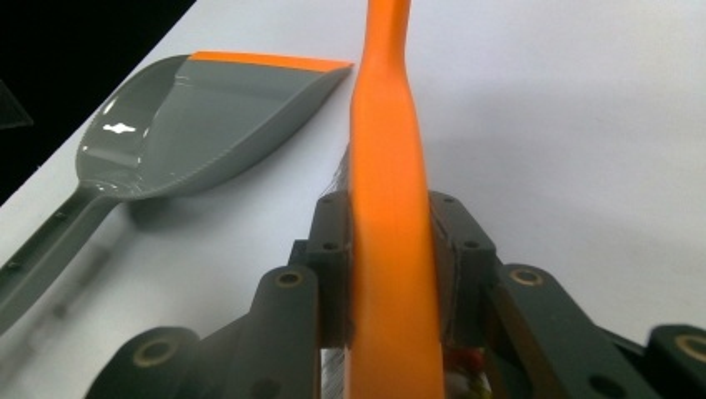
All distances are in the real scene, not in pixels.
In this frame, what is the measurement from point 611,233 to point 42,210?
38.7cm

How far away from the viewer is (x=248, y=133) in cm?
19.1

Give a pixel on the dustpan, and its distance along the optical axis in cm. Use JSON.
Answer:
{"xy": [200, 125], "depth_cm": 26.6}

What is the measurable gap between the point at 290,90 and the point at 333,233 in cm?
18.2

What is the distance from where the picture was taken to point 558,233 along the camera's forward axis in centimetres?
13.6

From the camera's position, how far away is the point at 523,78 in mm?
180

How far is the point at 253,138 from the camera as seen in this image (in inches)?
7.73

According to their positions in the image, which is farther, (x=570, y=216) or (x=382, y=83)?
(x=570, y=216)

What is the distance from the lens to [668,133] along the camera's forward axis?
13.9 cm

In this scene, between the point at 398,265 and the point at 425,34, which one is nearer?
the point at 398,265

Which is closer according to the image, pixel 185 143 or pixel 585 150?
pixel 585 150

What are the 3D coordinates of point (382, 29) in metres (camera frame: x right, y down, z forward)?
(0.009, -0.050, 0.106)

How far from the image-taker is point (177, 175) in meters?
0.244

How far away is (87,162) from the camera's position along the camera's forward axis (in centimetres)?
23.3

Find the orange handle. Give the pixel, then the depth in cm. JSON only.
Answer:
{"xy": [392, 233], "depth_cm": 8.7}

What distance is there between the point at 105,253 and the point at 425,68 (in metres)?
0.233

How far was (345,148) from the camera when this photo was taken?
0.201m

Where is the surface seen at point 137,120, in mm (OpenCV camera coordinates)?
(-171, -62, 286)

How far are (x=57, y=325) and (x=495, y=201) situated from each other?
25.8cm
